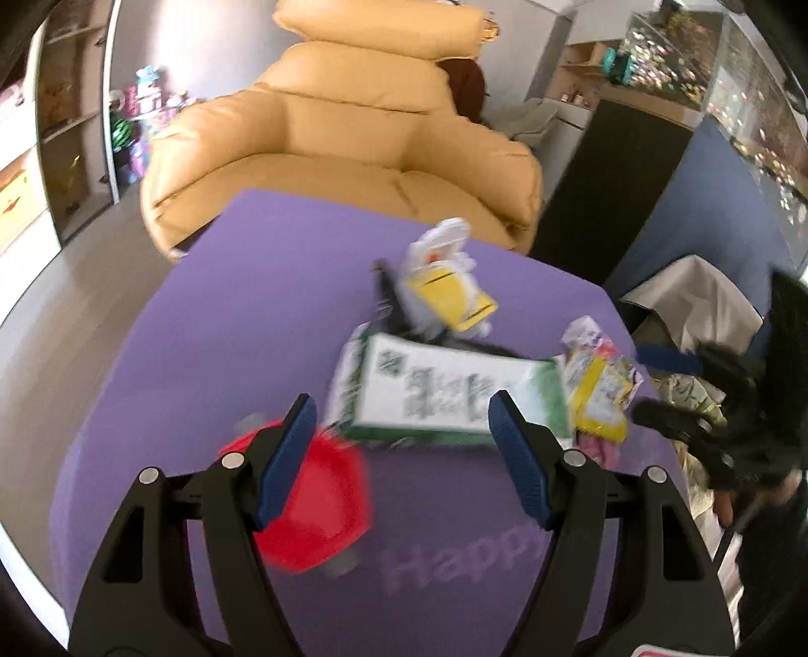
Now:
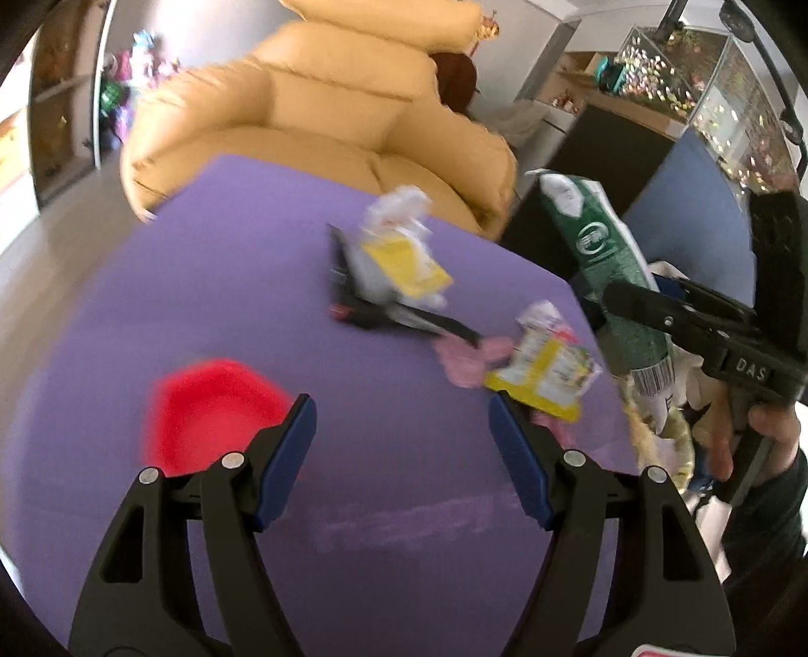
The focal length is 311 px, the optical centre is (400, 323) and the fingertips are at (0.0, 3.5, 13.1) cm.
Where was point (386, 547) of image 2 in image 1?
[451, 582]
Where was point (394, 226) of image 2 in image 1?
[440, 261]
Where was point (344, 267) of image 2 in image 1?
[390, 301]
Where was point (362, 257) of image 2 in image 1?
[411, 295]
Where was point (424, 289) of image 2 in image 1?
[474, 321]
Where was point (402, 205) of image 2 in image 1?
[445, 238]
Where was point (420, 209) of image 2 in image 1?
[463, 239]
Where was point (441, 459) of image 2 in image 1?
[499, 492]
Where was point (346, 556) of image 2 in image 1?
[414, 594]
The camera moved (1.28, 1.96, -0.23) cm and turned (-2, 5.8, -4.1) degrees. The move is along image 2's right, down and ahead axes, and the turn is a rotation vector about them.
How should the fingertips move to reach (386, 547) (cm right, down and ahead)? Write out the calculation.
In image 1: (451, 582)
Lens distortion: too large to triangulate
Depth ≈ 13.1 cm
Right of the camera ≈ -0.7 cm
Down from the camera ≈ 11.7 cm
From the fingertips = (right, down, depth) - fingertips = (-0.7, 11.7, 13.1) - (0.0, 3.5, 13.1) = (-0.7, 8.2, 0.0) cm
If I closed now, would that point be between the fingertips? no
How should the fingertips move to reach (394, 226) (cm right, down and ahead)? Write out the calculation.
In image 1: (440, 261)
Lens distortion: too large to triangulate
Depth ≈ 21.7 cm
Right of the camera ≈ -0.4 cm
Down from the camera ≈ -7.0 cm
From the fingertips = (right, down, depth) - fingertips = (-0.4, -7.0, 21.7) - (0.0, 3.5, 13.1) = (-0.4, -10.5, 8.6) cm
If I closed now, would that point be between the fingertips? no
